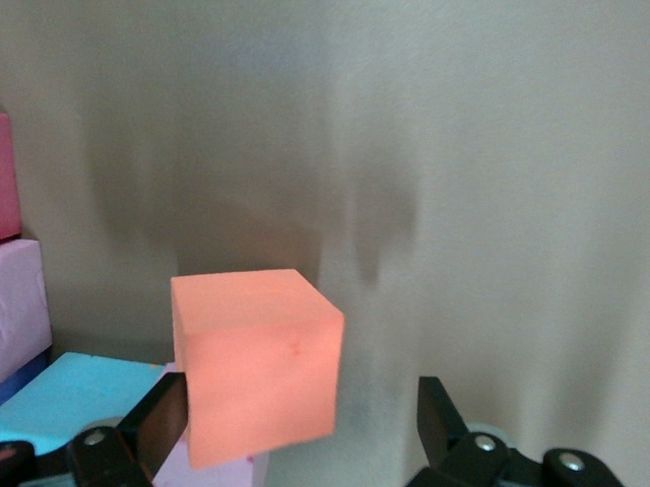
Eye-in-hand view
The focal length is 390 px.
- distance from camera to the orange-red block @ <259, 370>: 6.0 in
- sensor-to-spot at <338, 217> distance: 7.9 in
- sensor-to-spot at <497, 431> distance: 9.1 in
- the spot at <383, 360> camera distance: 8.8 in
